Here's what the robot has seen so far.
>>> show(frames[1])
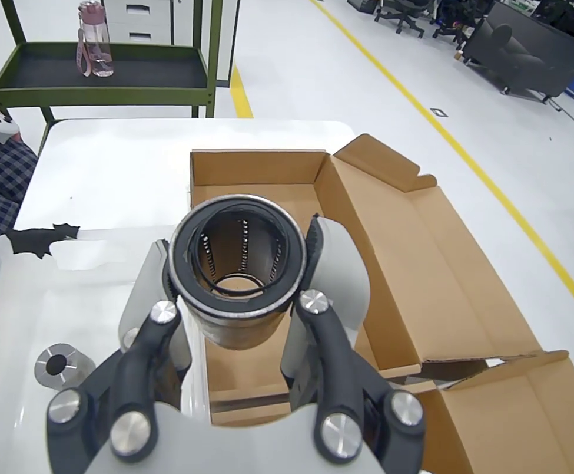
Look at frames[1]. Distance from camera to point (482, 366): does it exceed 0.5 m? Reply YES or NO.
NO
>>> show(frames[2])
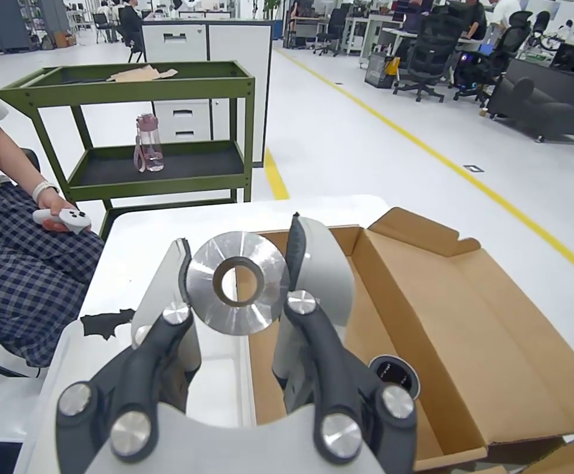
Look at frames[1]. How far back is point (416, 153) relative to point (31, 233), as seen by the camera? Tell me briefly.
1.65 m, approximately.
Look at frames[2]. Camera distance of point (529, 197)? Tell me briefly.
2.11 m, roughly.
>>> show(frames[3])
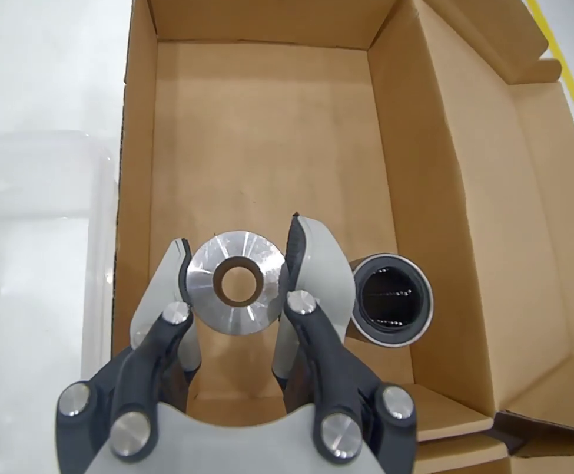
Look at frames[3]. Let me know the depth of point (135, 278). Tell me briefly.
Around 0.16 m.
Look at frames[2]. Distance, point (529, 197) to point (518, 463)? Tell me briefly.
Just about 2.45 m.
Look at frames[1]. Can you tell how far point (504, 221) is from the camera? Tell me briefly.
Estimated at 1.66 m.
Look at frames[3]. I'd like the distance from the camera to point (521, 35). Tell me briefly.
It's roughly 0.29 m from the lens.
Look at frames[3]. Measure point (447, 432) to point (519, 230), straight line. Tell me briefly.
Somewhere around 0.17 m.
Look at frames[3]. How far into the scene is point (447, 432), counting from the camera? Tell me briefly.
About 0.16 m from the camera.
